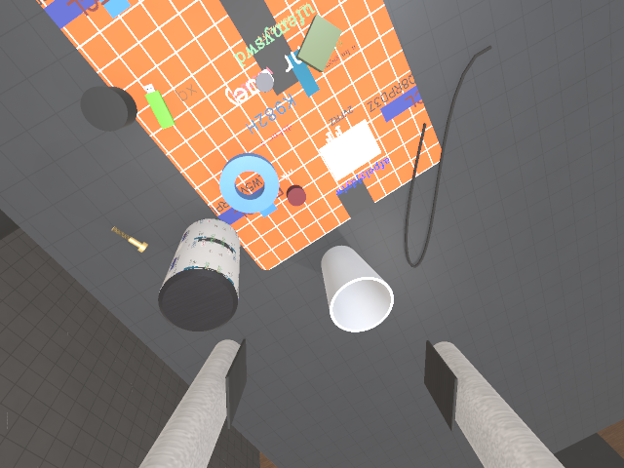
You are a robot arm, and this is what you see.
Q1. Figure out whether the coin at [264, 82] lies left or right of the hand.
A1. left

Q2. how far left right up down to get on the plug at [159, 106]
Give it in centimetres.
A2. left: 15.7 centimeters and up: 13.9 centimeters

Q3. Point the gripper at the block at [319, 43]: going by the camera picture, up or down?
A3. up

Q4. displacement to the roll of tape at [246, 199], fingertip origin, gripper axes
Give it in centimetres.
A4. left: 8.2 centimeters, up: 5.0 centimeters and forward: 24.7 centimeters

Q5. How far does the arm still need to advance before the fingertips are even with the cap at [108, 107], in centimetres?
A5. 19.0 centimeters

